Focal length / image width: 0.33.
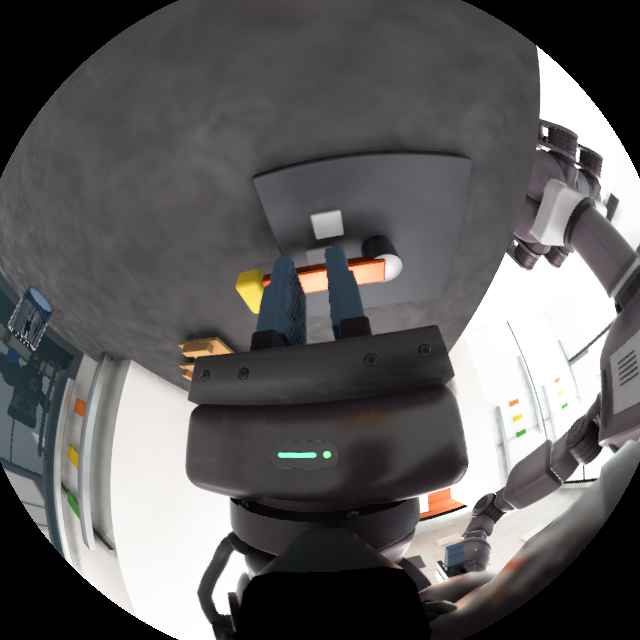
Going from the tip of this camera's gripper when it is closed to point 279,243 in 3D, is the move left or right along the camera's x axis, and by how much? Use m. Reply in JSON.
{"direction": "left", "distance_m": 0.029}

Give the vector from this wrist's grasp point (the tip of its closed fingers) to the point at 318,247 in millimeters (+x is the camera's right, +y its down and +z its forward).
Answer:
(2, -31, 35)

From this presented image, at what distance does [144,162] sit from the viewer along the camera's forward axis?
3.45 inches

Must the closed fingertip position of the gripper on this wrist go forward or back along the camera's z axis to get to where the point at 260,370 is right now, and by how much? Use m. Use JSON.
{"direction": "back", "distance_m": 0.060}

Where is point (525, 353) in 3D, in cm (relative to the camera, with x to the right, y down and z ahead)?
(219.8, 35.8, 147.1)

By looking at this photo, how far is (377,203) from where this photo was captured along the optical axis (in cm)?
13.1

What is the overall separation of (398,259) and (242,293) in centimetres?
11.8

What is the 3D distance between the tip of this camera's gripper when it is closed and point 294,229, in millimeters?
48

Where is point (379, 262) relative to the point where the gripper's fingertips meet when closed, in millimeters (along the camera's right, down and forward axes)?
(46, -13, 13)

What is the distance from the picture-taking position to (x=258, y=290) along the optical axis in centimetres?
15.0

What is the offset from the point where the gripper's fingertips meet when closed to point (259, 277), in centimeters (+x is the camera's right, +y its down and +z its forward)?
(-4.1, -0.4, 2.0)

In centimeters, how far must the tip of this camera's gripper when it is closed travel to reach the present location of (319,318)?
13.7

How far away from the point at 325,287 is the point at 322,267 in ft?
0.060

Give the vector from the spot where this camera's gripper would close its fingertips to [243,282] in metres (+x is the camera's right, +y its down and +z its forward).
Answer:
(-0.052, 0.000, 0.017)

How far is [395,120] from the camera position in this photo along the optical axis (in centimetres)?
8.7

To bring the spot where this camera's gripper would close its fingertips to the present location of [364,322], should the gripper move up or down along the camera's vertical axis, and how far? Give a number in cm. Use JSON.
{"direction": "down", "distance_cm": 2.9}

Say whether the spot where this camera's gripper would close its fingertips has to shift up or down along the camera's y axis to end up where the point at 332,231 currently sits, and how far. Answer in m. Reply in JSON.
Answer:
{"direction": "up", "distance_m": 0.038}

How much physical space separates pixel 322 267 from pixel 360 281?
31mm

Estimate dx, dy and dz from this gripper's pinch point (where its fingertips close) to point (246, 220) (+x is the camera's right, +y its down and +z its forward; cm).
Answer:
(-5.6, -5.2, 2.1)

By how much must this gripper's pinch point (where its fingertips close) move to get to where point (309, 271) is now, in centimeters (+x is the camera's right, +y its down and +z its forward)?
(-0.4, -0.7, 1.9)
